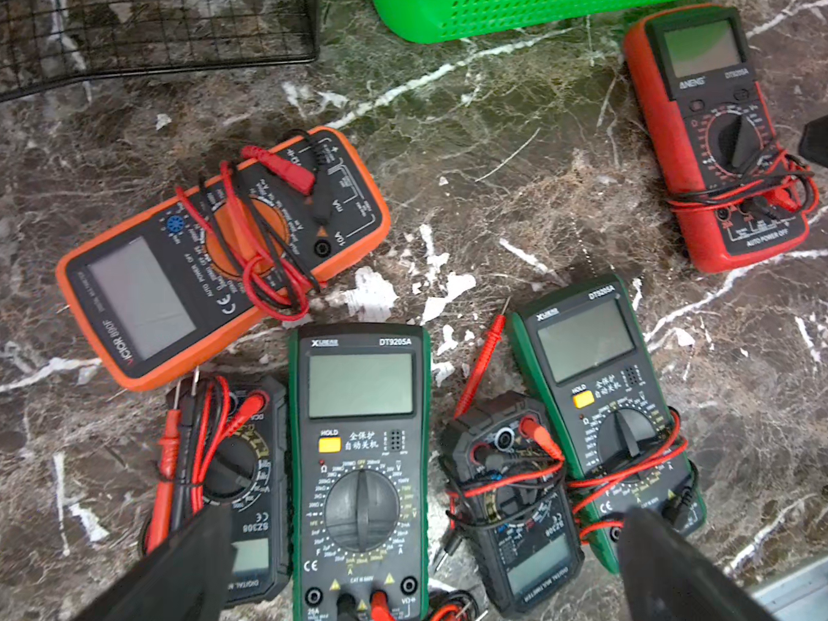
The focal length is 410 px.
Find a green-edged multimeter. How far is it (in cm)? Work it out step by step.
Position in the image: (358, 365)
Endpoints: (293, 480), (425, 478)
Apparent size = √((425 − 293)² + (480 − 478)²) = 132 px
Physical size ≈ 7.7 cm
Distance from the camera = focal length × physical size ÷ apparent size = 410 × 7.7 ÷ 132 = 23.9 cm
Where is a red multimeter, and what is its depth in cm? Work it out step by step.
Position in the image: (741, 189)
Endpoints: (668, 10), (768, 258)
Apparent size = √((768 − 668)² + (258 − 10)²) = 267 px
Physical size ≈ 18.7 cm
Distance from the camera = focal length × physical size ÷ apparent size = 410 × 18.7 ÷ 267 = 28.7 cm
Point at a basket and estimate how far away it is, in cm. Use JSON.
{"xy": [40, 11], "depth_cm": 26.1}
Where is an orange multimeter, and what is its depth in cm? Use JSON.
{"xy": [162, 299], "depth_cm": 22.0}
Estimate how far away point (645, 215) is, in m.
0.323
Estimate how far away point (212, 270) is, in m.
0.224
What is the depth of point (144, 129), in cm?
26.6
